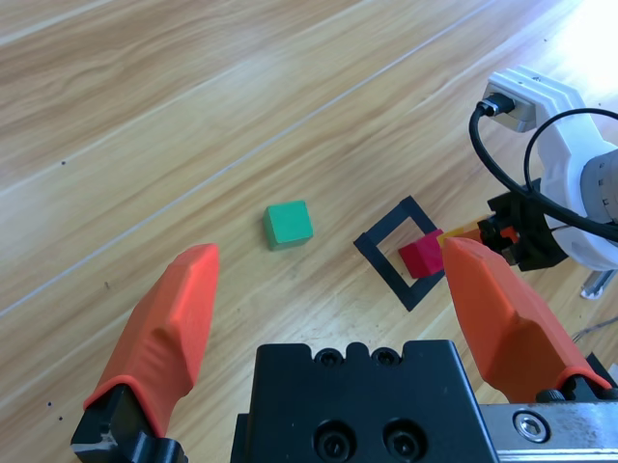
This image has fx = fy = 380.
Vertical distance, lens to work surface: 40.3 centimetres
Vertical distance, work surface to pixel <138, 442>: 31.3 centimetres
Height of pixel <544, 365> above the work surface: 32.7 centimetres
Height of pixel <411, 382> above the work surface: 33.3 centimetres
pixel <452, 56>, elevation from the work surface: 0.0 centimetres
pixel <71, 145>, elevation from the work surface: 0.0 centimetres
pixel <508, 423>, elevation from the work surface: 33.9 centimetres
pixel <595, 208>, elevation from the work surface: 22.8 centimetres
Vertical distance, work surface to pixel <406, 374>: 33.1 centimetres
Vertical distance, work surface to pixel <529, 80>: 21.2 centimetres
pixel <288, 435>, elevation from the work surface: 33.4 centimetres
